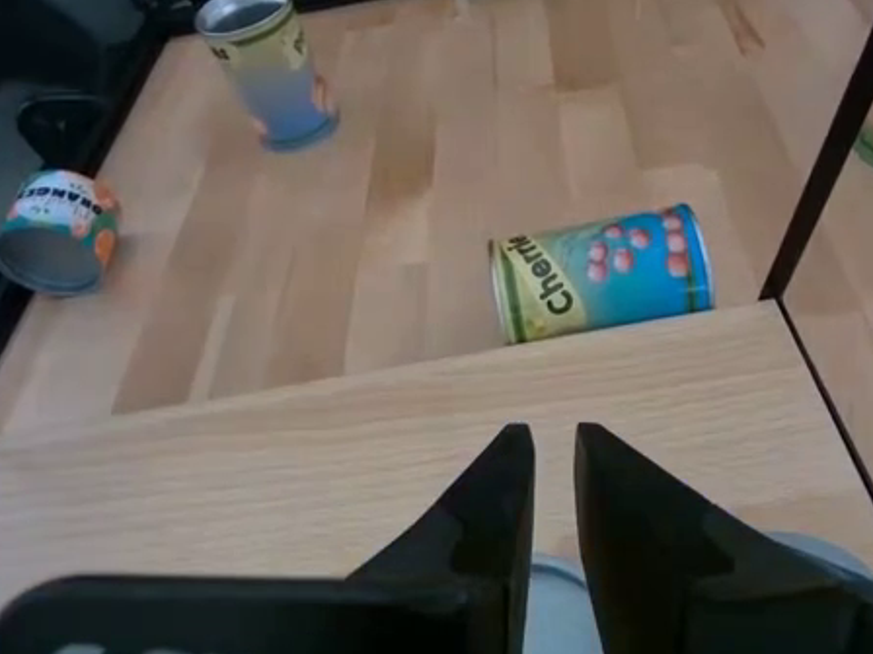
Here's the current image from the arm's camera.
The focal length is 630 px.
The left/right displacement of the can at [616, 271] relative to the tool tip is 4.7 cm right.
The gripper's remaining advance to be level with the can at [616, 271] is 18.6 cm.
